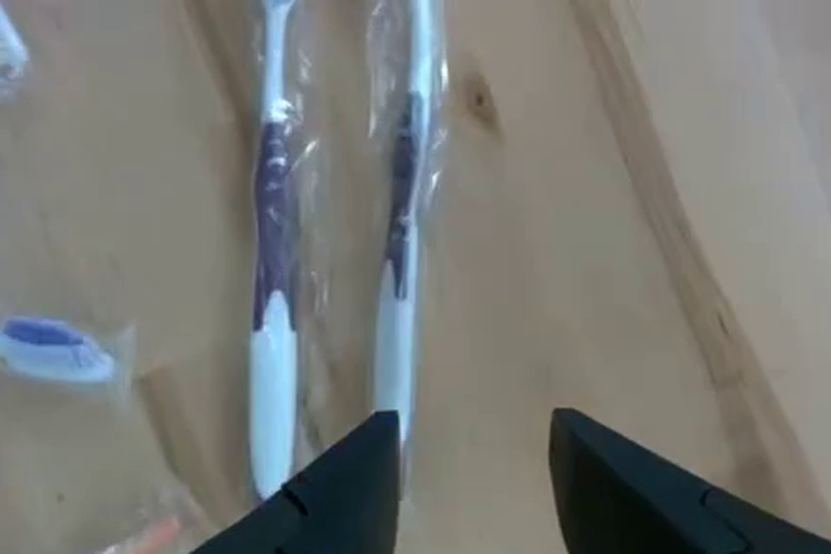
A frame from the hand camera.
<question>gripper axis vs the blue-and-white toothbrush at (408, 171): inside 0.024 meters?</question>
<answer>No</answer>
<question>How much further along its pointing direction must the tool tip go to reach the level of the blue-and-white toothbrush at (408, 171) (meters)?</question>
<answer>I'd say 0.094 meters.</answer>
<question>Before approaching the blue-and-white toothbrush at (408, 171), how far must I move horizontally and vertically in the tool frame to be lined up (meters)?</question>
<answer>The gripper should go 0.017 meters to the left and 0.037 meters up.</answer>
